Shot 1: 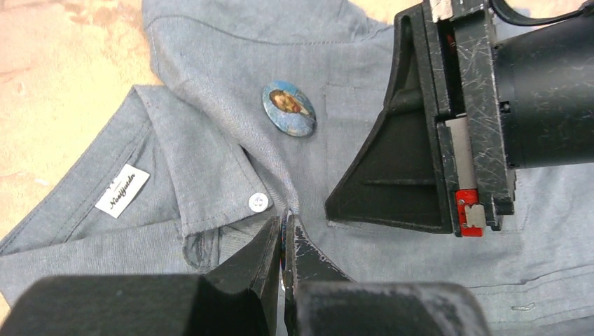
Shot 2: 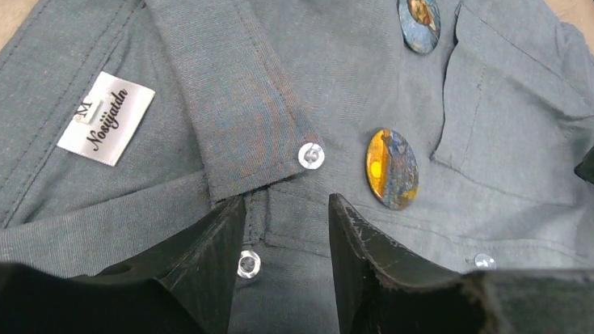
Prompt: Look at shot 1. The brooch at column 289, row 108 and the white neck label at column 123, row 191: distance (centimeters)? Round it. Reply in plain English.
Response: ~12 cm

